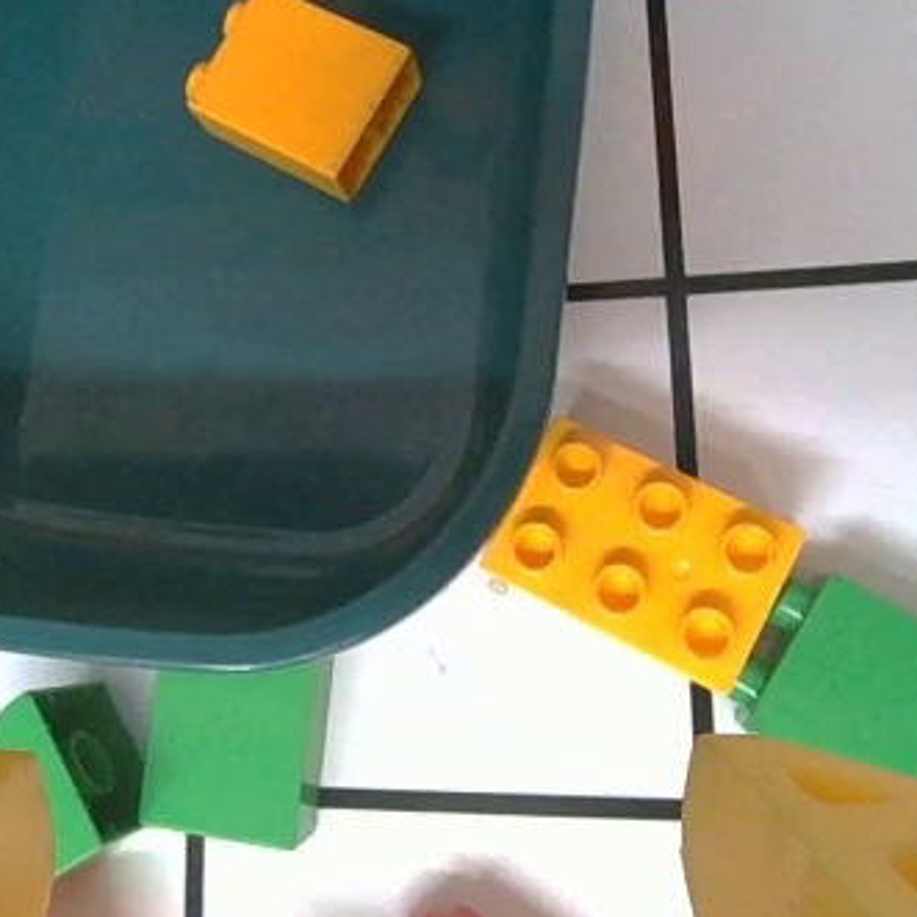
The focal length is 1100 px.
Would light from a torch held at the yellow-orange lego near (635, 547) have to travel right or left across the picture to reach the green brick near (236, 749)? Answer in JSON. Answer: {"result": "left"}
From the camera's view, the space between the yellow-orange lego near (635, 547) and the green brick near (236, 749) lies on which side of the green brick near (236, 749), right or left? Answer in JSON. Answer: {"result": "right"}
To crop the green brick near (236, 749) out of the photo while keeping the yellow-orange lego near (635, 547), which edge should you trim from: bottom or top? Answer in JSON. Answer: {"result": "bottom"}
